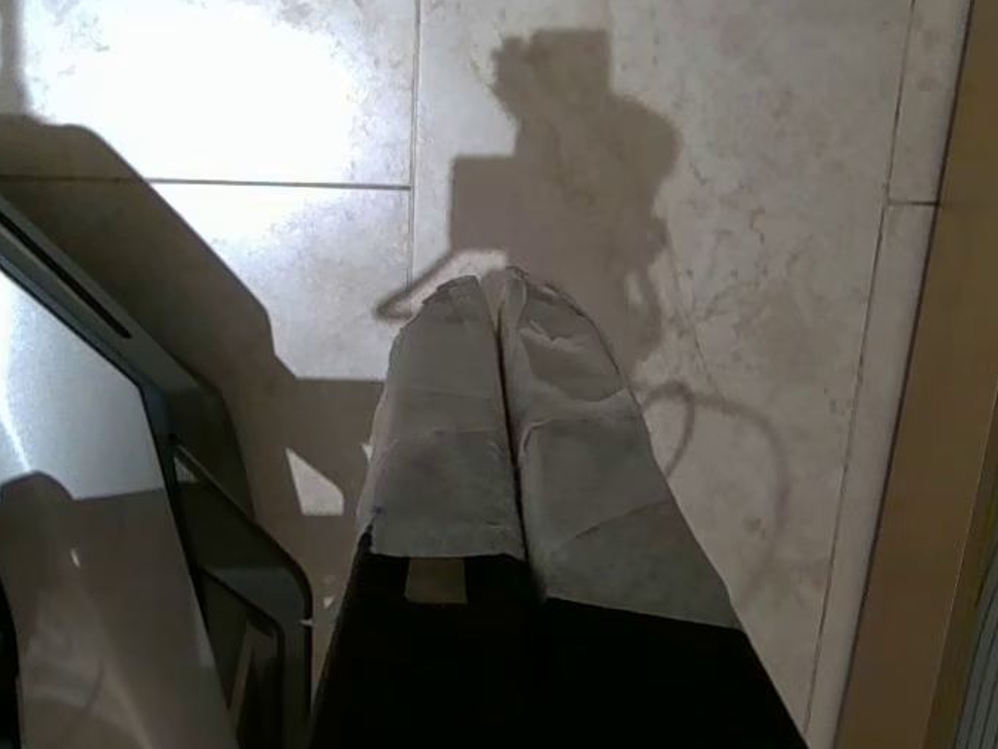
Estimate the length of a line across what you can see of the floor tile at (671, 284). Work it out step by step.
Real span ≈ 32.9 cm
Edge pixels: (415, 249), (865, 311)
Span in pixels = √((865 − 415)² + (311 − 249)²) = 454 px
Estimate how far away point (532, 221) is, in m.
0.65
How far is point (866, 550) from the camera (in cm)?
73.8
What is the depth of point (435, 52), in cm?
61.8
